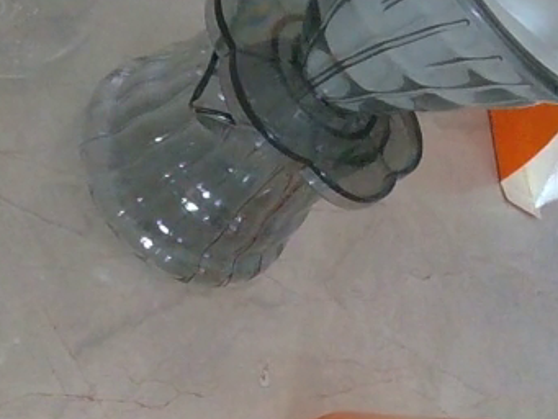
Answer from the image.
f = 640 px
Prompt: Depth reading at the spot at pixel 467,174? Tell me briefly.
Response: Roughly 0.500 metres from the viewpoint.

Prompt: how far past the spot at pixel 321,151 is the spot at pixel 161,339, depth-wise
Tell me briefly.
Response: Looks like 0.048 metres.

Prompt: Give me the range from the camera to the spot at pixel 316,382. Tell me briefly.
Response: Estimated at 0.312 metres.

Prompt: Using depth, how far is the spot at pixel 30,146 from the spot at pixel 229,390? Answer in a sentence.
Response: I get 0.134 metres.

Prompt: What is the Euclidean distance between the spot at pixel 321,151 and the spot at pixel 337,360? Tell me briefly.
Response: Just about 0.150 metres.

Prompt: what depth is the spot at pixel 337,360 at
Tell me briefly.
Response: Roughly 0.328 metres from the viewpoint.

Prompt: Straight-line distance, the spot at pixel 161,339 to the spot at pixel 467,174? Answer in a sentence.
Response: It's about 0.313 metres.

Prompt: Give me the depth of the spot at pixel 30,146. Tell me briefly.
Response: Maybe 0.258 metres.

